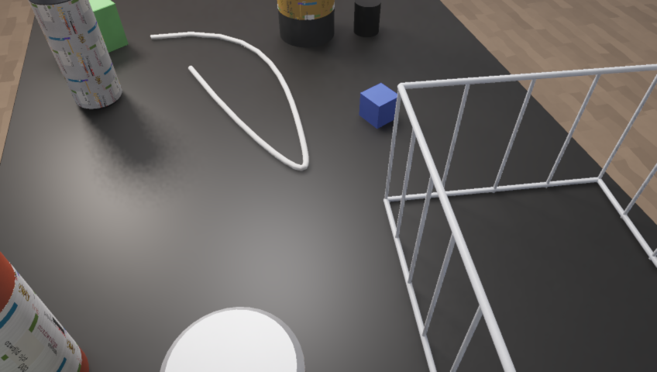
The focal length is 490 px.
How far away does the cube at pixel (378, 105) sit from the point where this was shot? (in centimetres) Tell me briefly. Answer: 52.2 cm from the camera.
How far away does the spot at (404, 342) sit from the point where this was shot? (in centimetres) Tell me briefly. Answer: 37.2 cm from the camera.
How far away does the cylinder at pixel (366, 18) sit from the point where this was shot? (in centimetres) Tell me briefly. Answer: 65.7 cm from the camera.
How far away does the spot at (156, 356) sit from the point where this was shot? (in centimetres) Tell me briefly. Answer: 36.4 cm from the camera.
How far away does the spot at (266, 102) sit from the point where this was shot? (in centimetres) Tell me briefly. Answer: 57.6 cm from the camera.
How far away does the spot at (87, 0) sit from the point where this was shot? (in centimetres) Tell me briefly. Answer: 49.9 cm from the camera.
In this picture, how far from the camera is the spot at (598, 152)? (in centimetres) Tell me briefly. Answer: About 154.9 cm from the camera.
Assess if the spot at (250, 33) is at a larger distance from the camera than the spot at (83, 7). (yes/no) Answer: Yes.
